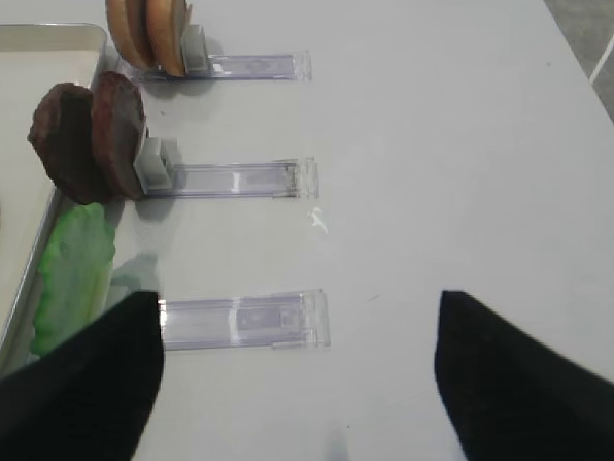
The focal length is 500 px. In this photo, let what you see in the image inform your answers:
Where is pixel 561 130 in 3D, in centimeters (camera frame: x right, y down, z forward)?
(23.0, -9.0, 45.9)

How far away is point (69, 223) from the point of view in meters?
0.267

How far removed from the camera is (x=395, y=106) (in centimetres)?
47.3

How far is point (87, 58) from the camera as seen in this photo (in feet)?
1.656

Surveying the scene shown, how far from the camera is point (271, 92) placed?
48.2 centimetres

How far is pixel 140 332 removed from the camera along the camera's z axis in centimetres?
10.6

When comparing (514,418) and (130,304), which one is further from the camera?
(130,304)

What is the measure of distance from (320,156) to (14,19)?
0.376 m

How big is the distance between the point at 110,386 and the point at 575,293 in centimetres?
35.3

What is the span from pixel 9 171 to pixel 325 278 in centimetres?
28.1

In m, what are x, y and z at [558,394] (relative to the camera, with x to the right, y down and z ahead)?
(0.037, 0.024, 0.075)

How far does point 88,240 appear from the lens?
0.286 metres

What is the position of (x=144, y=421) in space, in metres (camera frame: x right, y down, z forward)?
(-0.036, 0.042, 0.112)

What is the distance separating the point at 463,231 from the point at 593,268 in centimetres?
9.5

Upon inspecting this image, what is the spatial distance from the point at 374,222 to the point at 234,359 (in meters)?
0.150

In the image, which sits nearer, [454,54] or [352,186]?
[352,186]

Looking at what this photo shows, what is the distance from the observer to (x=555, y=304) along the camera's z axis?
35.8cm

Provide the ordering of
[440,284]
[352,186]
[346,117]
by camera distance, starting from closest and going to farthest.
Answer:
[440,284] → [352,186] → [346,117]

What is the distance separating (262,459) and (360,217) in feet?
0.619

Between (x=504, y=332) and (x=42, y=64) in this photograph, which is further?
(x=42, y=64)

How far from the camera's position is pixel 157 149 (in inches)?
14.89

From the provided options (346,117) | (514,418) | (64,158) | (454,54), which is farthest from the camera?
(454,54)

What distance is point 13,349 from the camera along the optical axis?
1.083 feet
